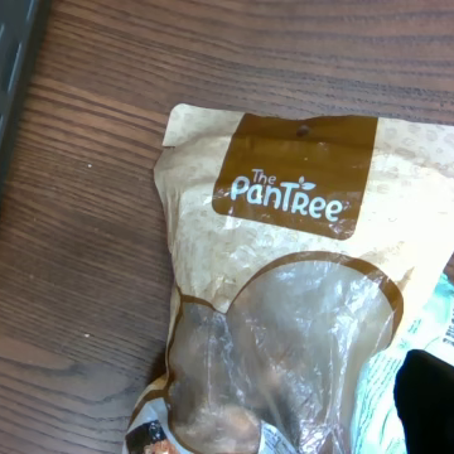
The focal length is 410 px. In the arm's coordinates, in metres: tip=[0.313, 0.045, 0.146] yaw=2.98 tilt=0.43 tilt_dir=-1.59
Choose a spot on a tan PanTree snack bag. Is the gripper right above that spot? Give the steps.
Tan PanTree snack bag: pixel (319, 203)
Where the gripper would land: (189, 289)
Gap right in the image: about 0.062 m
Gap up in the image: about 0.043 m
Image right, in the arm's axes = (cos(yaw), sin(yaw)) = (cos(2.98), sin(2.98)) = (-0.987, 0.161)
Image up, in the arm's axes = (-sin(yaw), cos(yaw)) = (-0.161, -0.987)
Move = gap right * image right + gap up * image up = 0.062 * (-0.987, 0.161) + 0.043 * (-0.161, -0.987) = (-0.068, -0.032) m
Goal = tip + move = (0.313, 0.045) + (-0.068, -0.032) = (0.245, 0.013) m
Distance to move = sqrt((-0.068)^2 + (-0.032)^2) = 0.075 m
Lined up (within 0.02 m)? 0.075 >= 0.02, so no
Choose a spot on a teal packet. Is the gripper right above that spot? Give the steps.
Teal packet: pixel (450, 332)
Where the gripper would land: (189, 289)
Gap right in the image: about 0.138 m
Gap up in the image: about -0.024 m
Image right, in the arm's axes = (cos(yaw), sin(yaw)) = (cos(2.98), sin(2.98)) = (-0.987, 0.161)
Image up, in the arm's axes = (-sin(yaw), cos(yaw)) = (-0.161, -0.987)
Move = gap right * image right + gap up * image up = 0.138 * (-0.987, 0.161) + (-0.024) * (-0.161, -0.987) = (-0.132, 0.046) m
Goal = tip + move = (0.313, 0.045) + (-0.132, 0.046) = (0.181, 0.091) m
Distance to move = sqrt((-0.132)^2 + 0.046^2) = 0.140 m
Lined up (within 0.02 m)? 0.140 >= 0.02, so no
